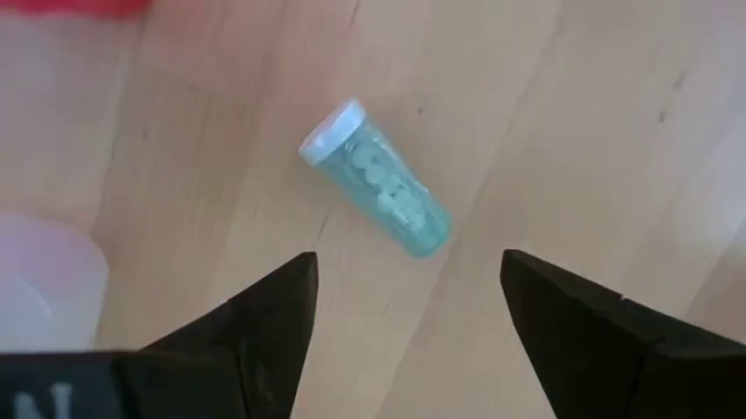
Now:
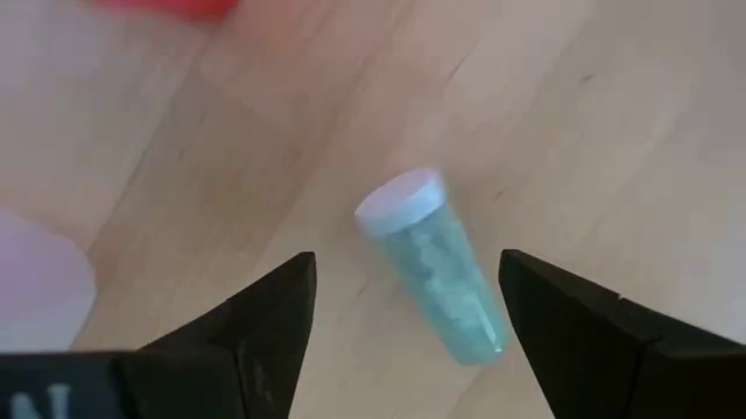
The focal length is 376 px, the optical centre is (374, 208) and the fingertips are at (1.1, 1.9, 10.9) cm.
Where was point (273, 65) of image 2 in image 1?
[200, 42]
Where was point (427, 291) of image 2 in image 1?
[378, 205]
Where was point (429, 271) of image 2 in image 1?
[377, 187]
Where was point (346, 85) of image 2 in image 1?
[267, 43]
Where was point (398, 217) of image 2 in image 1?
[330, 140]
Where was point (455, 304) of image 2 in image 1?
[405, 211]
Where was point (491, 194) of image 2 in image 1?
[413, 112]
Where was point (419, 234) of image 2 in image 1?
[360, 157]
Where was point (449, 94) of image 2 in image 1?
[357, 33]
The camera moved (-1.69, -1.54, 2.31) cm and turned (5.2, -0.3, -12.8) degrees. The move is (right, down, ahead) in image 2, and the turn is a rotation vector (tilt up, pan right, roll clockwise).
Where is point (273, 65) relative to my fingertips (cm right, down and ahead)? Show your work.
Match in image 1: (200, 42)
Lens distortion: small
Corrected for the turn = (200, 42) rotated by (-5.2, 0.3, 12.8) degrees = (245, 49)
Disparity in x = 245 - 273 = -28 px
Pixels from centre = 245 - 374 = -129 px
Depth = (focal length * move right - pixels from centre * move ahead) / disparity = (376 * (-1.69) - (-129) * 2.31) / (-28) = (-635.44 - (-297.99)) / (-28) = -337.45 / (-28) = 12.1 cm
Right of the camera = (x - centre x) * depth / focal length = (273 - 374) * 12.1 / 376 = -3.3 cm
Down from the camera = (y - centre y) * depth / focal length = (65 - 208) * 12.1 / 376 = -4.6 cm
From the fingertips = (right, down, depth) - fingertips = (-3.3, -4.6, 12.1) - (1.1, 1.9, 10.9) = (-4.4, -6.5, 1.2) cm
Between the fingers? no
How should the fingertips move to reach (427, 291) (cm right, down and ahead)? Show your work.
Match in image 1: (378, 205)
Lens distortion: small
Corrected for the turn = (378, 205) rotated by (-5.2, 0.3, 12.8) degrees = (377, 240)
Disparity in y = 240 - 291 = -51 px
Pixels from centre = 240 - 208 = 32 px
Depth = (focal length * move down - pixels from centre * move ahead) / disparity = (376 * (-1.54) - 32 * 2.31) / (-51) = (-579.04 - 73.92) / (-51) = -652.96 / (-51) = 12.8 cm
Right of the camera = (x - centre x) * depth / focal length = (427 - 374) * 12.8 / 376 = 1.8 cm
Down from the camera = (y - centre y) * depth / focal length = (291 - 208) * 12.8 / 376 = 2.8 cm
From the fingertips = (right, down, depth) - fingertips = (1.8, 2.8, 12.8) - (1.1, 1.9, 10.9) = (0.7, 0.9, 1.9) cm
Between the fingers? maybe
